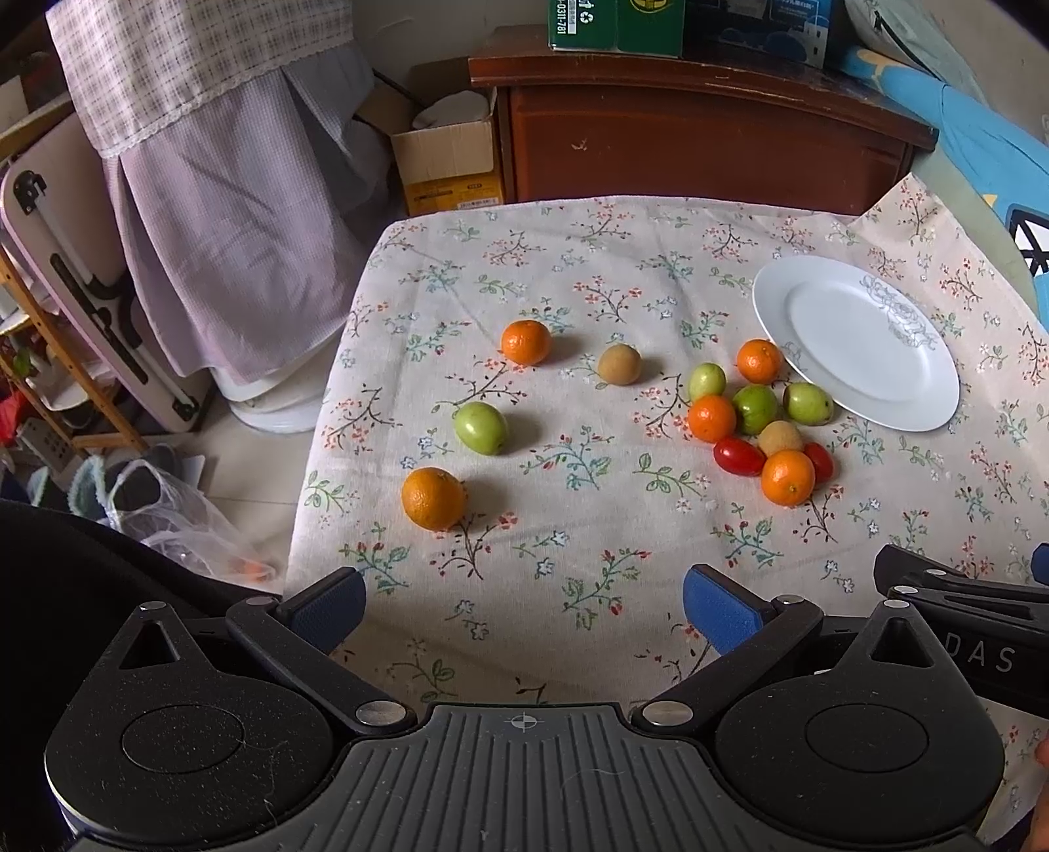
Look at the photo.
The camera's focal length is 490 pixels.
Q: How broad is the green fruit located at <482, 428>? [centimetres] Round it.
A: 4 cm.
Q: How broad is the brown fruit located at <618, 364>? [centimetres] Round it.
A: 3 cm.
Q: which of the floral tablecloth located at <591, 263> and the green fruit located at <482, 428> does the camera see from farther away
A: The floral tablecloth.
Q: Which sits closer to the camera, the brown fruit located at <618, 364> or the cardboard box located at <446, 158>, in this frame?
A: The brown fruit.
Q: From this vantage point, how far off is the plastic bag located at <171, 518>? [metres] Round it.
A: 0.49 m.
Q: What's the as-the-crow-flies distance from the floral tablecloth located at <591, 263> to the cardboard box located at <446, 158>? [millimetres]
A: 276 mm.
